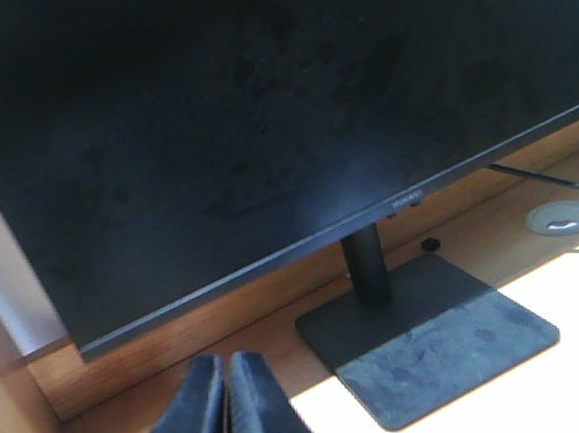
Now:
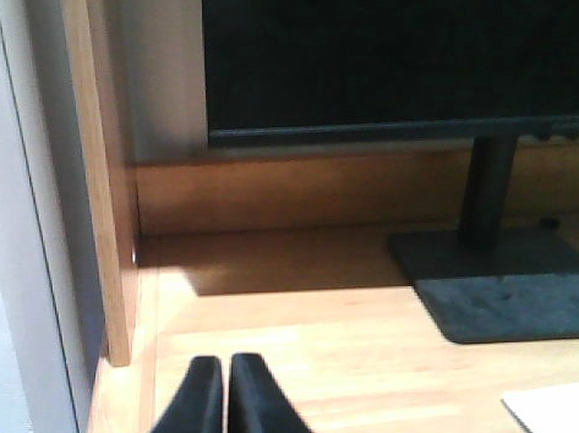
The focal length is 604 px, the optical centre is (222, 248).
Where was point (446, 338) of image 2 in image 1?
[383, 429]
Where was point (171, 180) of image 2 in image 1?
[68, 359]
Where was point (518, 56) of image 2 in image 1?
[336, 164]
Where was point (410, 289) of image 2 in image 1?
[335, 380]
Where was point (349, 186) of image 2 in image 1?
[240, 289]
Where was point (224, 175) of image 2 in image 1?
hidden
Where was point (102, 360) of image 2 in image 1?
out of view
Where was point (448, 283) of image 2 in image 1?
[365, 360]
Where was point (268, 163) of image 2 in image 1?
hidden
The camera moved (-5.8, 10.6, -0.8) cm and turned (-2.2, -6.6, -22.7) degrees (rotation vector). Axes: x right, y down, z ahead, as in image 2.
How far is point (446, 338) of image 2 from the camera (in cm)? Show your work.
Same point in image 1: (383, 429)
Lens distortion: small
Corrected for the turn = (383, 429) rotated by (2.2, 6.6, 22.7) degrees = (375, 472)
Shift in y = 472 − 338 = 134 px
Pixels from centre = 472 − 248 = 224 px
Depth = (focal length × move down − pixels from centre × move ahead) ÷ shift = (604 × 10.6 − 224 × (-0.8)) ÷ 134 = (6402.4 − (-179.2)) ÷ 134 = 6581.6 ÷ 134 = 49.1 cm
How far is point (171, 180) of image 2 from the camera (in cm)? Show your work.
Same point in image 1: (68, 359)
Lens distortion: small
Corrected for the turn = (68, 359) rotated by (2.2, 6.6, 22.7) degrees = (114, 281)
Shift in y = 281 − 180 = 101 px
Pixels from centre = 281 − 248 = 33 px
Depth = (focal length × move down − pixels from centre × move ahead) ÷ shift = (604 × 10.6 − 33 × (-0.8)) ÷ 101 = (6402.4 − (-26.4)) ÷ 101 = 6428.8 ÷ 101 = 63.7 cm
